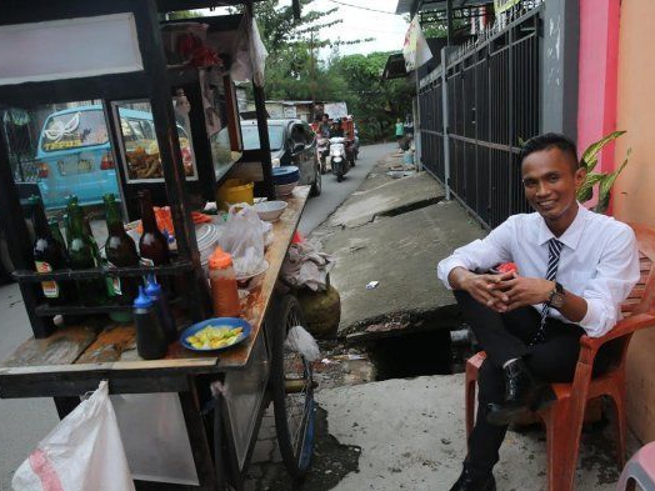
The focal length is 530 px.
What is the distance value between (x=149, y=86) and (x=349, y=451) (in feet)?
6.89

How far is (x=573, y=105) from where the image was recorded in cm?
333

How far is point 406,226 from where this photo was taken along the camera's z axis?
7.79 meters

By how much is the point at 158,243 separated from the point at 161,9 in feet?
6.43

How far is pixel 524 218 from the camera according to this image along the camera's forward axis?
2428 millimetres

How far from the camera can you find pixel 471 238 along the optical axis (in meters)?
6.21

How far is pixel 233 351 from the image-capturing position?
1.82 metres

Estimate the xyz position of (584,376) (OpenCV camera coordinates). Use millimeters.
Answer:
(1006, 514, 2050)

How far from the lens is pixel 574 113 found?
11.0 feet

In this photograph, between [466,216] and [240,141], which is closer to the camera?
[240,141]

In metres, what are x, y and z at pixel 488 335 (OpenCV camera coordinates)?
(0.69, 0.38, 2.25)

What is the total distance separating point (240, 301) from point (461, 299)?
100cm

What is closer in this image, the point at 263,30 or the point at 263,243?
the point at 263,243

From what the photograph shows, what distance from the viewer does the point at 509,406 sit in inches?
80.3

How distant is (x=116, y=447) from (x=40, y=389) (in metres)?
0.35

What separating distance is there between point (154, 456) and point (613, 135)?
8.36ft

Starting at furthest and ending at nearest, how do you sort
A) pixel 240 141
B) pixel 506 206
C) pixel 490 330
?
1. pixel 506 206
2. pixel 240 141
3. pixel 490 330

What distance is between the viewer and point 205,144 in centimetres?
303

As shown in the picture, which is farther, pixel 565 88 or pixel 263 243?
pixel 565 88

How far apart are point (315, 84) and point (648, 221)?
3174cm

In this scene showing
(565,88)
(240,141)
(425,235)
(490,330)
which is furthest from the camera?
(425,235)

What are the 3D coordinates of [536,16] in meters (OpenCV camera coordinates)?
(1.54, -1.68, 3.85)

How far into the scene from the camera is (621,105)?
2.75m
